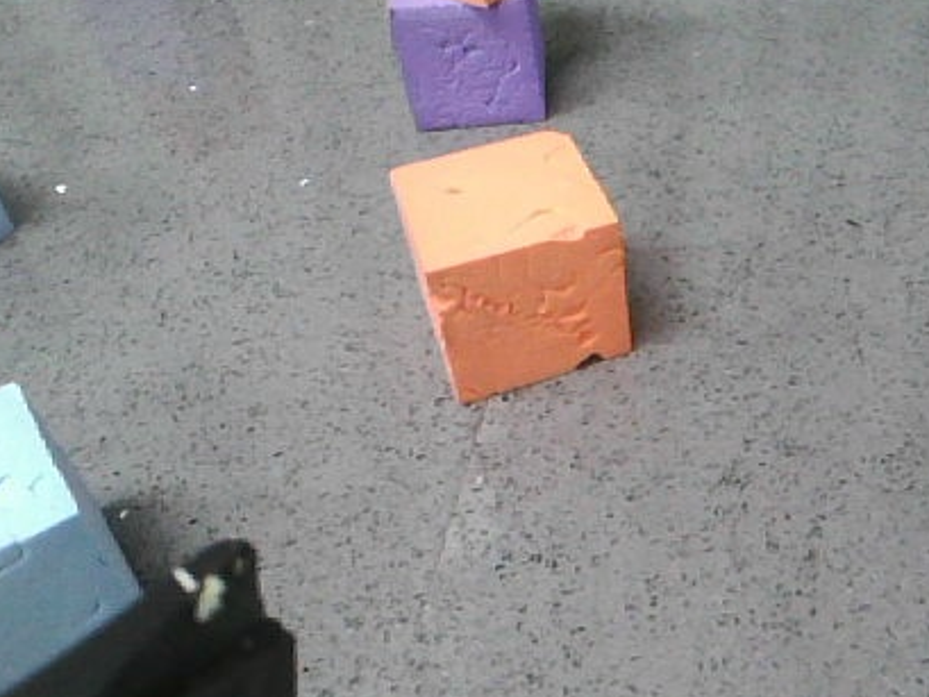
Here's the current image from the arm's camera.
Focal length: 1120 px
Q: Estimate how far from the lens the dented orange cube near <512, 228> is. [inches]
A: I'd estimate 13.7 inches.
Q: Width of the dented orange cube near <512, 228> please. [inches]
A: It's about 2.5 inches across.
